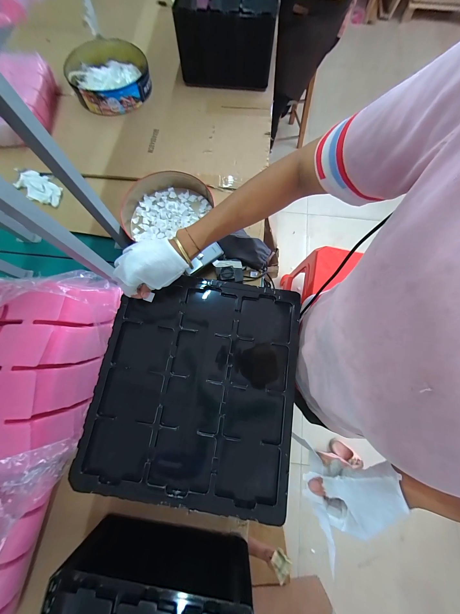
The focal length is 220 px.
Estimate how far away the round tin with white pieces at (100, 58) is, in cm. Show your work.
Edge pixels: (64, 75), (150, 75)
Real span ≈ 32.9 cm
Apparent span = 150 - 64 = 86 px
Distance = focal length · real span / apparent span = 220 · 32.9 / 86 = 84.2 cm
